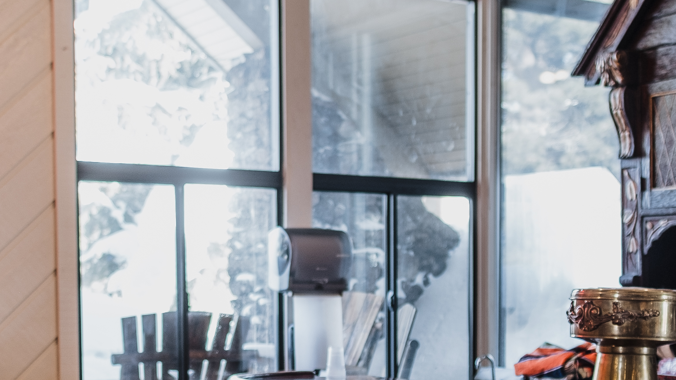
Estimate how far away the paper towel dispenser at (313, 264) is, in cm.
455.5
